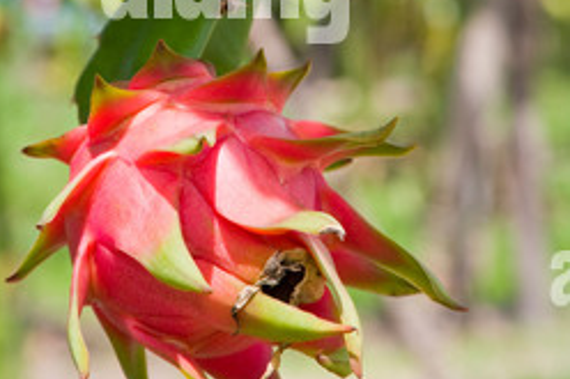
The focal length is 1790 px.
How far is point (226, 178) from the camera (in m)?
0.469
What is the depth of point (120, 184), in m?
0.476
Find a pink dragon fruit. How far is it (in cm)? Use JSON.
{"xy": [214, 230], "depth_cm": 46.2}
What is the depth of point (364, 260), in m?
0.495
